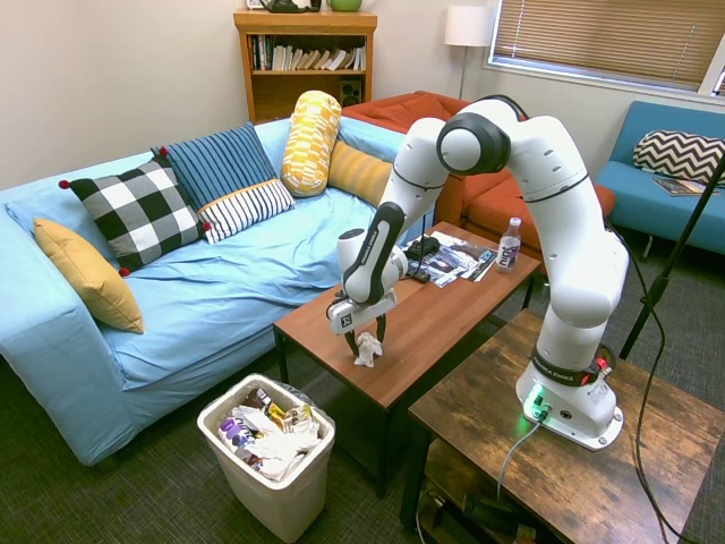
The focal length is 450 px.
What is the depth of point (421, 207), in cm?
90.2
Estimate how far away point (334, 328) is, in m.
1.133
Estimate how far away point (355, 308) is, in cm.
115.0
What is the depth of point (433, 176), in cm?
86.3
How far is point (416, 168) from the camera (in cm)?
85.9
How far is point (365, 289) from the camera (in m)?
0.974
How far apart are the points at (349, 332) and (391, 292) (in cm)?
15.3
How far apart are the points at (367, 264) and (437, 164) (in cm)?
25.2
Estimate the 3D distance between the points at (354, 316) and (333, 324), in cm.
5.9
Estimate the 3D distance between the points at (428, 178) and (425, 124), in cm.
10.0
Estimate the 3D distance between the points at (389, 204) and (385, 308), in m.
0.391
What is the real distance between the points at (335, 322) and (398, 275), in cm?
21.1
